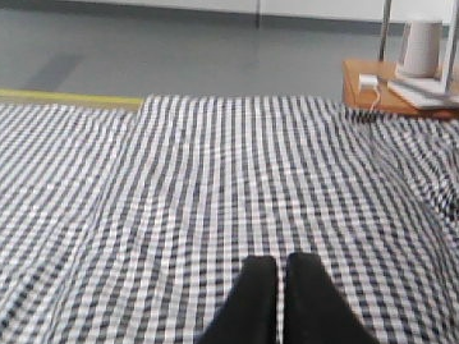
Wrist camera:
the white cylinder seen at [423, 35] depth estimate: 1.94 meters
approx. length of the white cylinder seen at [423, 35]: 0.17 meters
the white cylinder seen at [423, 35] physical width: 0.11 meters
